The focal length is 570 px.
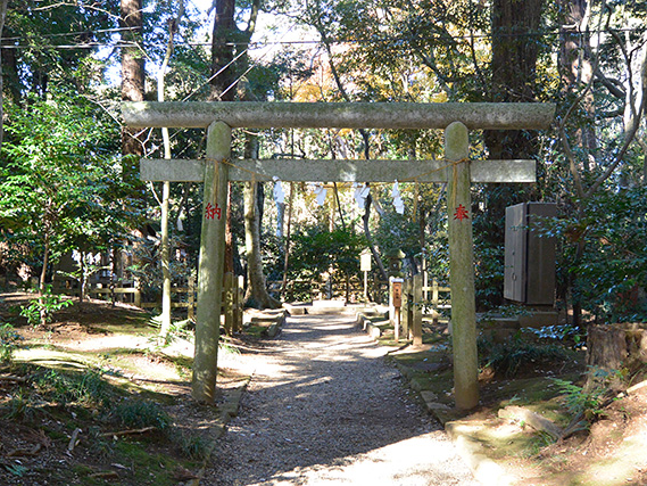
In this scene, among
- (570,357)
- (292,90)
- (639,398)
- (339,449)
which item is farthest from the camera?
(292,90)

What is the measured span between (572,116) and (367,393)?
568cm

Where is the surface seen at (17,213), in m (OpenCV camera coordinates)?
(-4.78, -0.46, 8.98)

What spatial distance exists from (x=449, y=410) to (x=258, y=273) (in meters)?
12.0

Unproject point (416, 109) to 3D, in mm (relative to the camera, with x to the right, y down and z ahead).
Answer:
(1072, -1529, 6479)

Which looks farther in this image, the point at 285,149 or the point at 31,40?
the point at 285,149

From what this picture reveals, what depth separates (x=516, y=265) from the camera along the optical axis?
894 cm

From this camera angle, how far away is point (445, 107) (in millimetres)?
6432

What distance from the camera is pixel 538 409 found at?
5.24m

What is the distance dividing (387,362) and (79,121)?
654 centimetres

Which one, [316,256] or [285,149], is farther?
[285,149]

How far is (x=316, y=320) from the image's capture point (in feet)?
61.1

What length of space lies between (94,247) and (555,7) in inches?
402

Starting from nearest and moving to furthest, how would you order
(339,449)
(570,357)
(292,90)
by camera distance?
(339,449) < (570,357) < (292,90)

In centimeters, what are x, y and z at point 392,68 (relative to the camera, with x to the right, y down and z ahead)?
(156, -391, 1268)

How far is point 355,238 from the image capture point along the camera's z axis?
954 inches

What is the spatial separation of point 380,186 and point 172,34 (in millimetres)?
13533

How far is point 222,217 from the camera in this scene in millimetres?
6524

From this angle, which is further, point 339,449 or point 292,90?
point 292,90

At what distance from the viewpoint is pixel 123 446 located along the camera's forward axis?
4.45 m

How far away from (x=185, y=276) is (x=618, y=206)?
9.06m

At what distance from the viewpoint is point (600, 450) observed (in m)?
4.00

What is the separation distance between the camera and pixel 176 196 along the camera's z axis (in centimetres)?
2118
